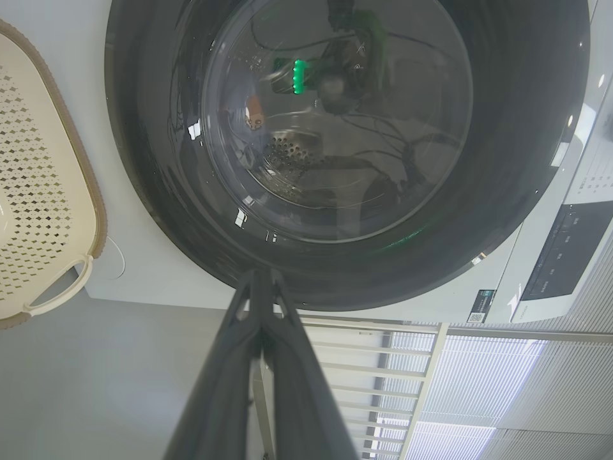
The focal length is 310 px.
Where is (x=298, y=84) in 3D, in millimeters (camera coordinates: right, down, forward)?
(-9, -165, 349)

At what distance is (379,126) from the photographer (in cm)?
36.3

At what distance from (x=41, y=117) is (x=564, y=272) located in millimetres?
681

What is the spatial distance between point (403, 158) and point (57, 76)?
423mm

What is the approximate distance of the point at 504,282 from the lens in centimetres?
43.0

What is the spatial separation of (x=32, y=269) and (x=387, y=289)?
0.450 meters

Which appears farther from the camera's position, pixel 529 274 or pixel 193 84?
pixel 529 274

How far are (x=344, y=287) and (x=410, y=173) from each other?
162mm

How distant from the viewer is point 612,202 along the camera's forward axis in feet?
1.216

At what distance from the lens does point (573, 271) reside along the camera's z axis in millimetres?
421

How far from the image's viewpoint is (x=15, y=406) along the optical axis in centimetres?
40.0

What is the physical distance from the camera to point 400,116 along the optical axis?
0.356 metres

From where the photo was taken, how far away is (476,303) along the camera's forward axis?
0.452 metres

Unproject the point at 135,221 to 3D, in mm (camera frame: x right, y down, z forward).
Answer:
(-251, -12, 432)

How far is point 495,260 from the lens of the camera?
0.413 meters

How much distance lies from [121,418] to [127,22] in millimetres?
769

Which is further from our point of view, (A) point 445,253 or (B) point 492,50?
(A) point 445,253

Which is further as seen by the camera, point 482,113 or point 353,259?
point 353,259

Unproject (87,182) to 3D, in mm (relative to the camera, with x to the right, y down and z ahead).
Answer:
(-300, -65, 392)

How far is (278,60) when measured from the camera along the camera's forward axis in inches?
13.32

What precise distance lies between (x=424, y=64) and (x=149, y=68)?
0.282 m
